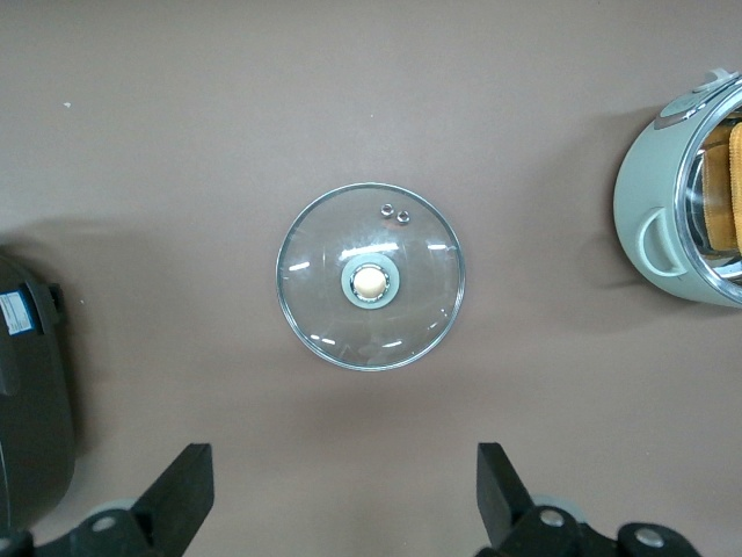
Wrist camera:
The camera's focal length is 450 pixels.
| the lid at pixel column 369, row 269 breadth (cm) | 24 |
